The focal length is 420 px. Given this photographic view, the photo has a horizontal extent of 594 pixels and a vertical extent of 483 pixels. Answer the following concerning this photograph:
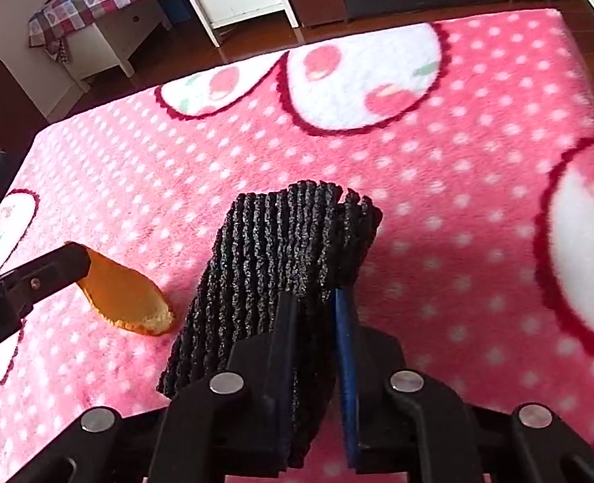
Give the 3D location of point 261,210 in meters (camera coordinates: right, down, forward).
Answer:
(-0.013, -0.012, 0.159)

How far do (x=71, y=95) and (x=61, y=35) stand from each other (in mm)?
356

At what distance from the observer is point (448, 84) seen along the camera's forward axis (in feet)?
0.721

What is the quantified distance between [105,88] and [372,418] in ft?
6.922

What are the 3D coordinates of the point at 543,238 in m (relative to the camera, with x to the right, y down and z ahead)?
(0.100, 0.001, 0.150)

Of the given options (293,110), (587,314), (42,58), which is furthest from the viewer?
(42,58)

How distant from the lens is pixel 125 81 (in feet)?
5.734

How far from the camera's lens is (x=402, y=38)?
0.250 m

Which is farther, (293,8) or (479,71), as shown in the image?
(293,8)

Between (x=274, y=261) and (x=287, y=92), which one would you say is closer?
(x=274, y=261)

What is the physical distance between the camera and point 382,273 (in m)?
0.175

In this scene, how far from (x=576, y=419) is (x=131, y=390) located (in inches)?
7.49

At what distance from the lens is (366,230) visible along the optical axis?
13.4cm

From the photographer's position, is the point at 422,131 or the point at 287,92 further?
the point at 287,92

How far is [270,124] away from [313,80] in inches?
1.67

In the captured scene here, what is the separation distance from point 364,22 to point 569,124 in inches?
48.96

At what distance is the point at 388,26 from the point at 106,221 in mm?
1178

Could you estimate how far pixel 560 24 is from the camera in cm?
20.5

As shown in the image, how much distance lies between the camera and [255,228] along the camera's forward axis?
156 mm

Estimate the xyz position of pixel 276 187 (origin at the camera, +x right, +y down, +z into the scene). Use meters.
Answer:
(-0.011, -0.030, 0.228)

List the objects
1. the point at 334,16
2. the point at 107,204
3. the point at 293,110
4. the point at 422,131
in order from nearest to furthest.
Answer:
the point at 422,131 < the point at 293,110 < the point at 107,204 < the point at 334,16

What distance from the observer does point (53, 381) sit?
0.208m

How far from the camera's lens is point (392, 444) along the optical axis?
0.069m
